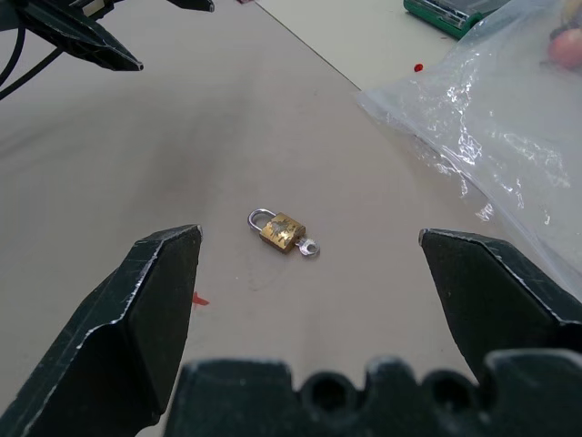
true distance the surface at (285, 16) to the surface at (497, 319) - 54.3 cm
distance camera to the surface at (426, 142) - 29.5 cm
the surface at (497, 319) range from camera - 7.0 cm
Distance (the surface at (152, 299), the surface at (304, 366)) - 14.6 cm
the surface at (506, 337)–the surface at (565, 42) distance - 39.7 cm
farthest of the surface at (285, 16) and the surface at (152, 299) - The surface at (285, 16)
